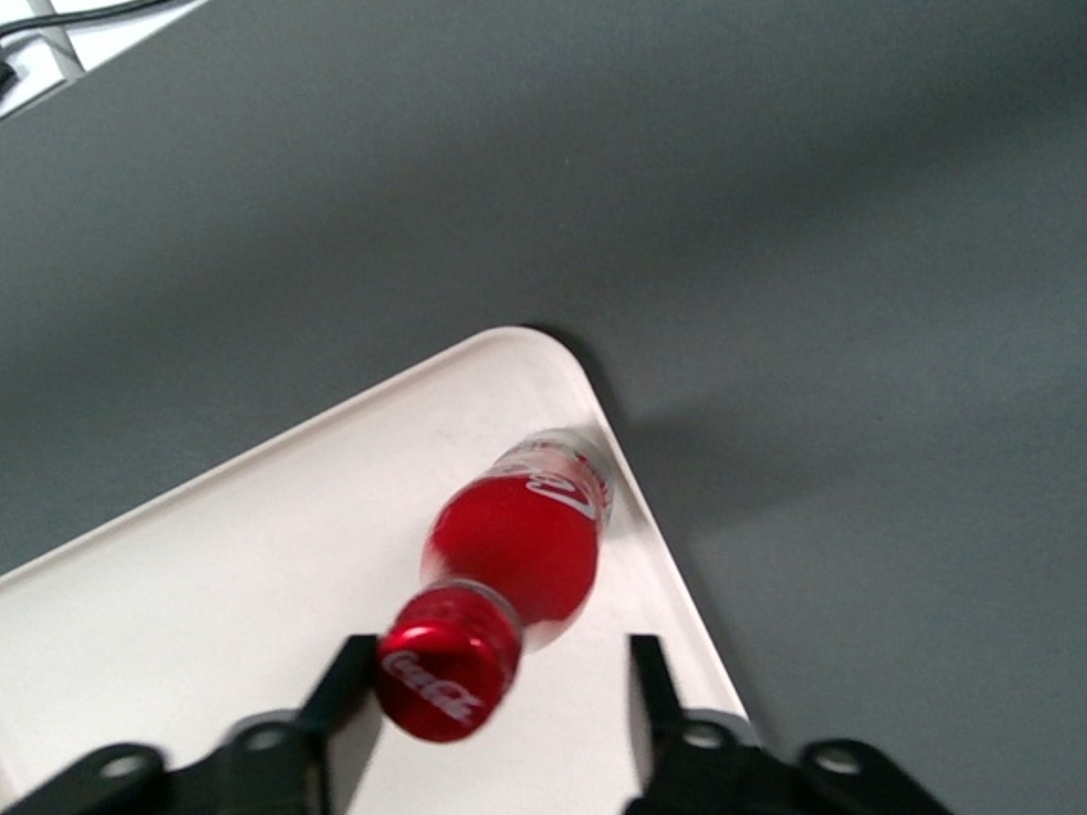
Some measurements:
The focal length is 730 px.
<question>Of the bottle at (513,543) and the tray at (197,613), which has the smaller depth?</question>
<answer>Should be the bottle.</answer>
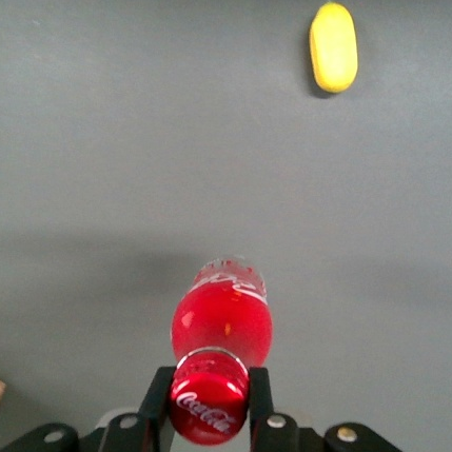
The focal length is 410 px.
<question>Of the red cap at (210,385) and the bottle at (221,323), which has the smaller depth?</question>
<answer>Should be the red cap.</answer>
